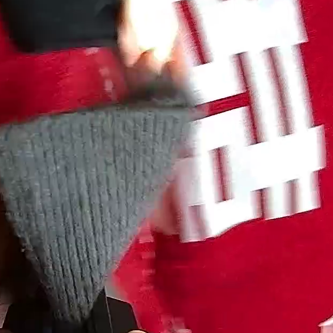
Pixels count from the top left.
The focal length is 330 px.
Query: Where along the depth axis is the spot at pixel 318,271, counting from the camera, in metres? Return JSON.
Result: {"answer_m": 0.512}
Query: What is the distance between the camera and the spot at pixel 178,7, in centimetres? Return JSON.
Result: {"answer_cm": 37.1}
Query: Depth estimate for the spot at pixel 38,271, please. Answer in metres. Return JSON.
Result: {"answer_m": 0.082}
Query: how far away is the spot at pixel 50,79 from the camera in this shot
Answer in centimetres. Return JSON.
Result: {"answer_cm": 18.4}
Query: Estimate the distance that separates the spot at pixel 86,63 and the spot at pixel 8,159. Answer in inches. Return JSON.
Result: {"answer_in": 7.8}
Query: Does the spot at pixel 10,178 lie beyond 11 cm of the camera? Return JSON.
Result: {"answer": false}
